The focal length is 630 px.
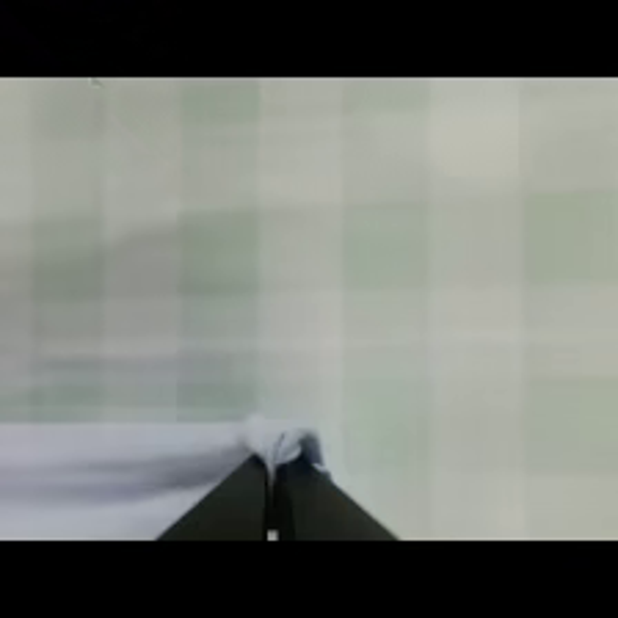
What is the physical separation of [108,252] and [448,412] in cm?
18.0

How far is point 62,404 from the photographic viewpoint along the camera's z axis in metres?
0.315

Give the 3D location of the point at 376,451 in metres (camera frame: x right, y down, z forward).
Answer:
(0.049, 0.048, 0.284)

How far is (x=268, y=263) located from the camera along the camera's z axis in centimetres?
29.9

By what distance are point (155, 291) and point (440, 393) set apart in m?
0.142

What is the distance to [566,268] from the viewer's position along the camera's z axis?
0.277 metres

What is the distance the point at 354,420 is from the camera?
11.28 inches

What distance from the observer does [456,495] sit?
0.907ft

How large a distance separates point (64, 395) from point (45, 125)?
0.460 ft

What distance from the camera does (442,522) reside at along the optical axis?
27.7 centimetres

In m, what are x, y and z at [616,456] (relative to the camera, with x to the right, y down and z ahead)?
(0.146, 0.047, 0.266)

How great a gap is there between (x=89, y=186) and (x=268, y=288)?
4.25 inches

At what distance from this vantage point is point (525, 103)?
28.4 cm

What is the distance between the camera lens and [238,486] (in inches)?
6.33

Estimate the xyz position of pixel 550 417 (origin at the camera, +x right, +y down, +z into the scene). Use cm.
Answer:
(12.1, 3.2, 27.2)

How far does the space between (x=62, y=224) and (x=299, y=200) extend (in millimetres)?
121

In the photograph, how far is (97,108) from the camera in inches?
12.79

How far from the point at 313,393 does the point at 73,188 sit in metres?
0.160
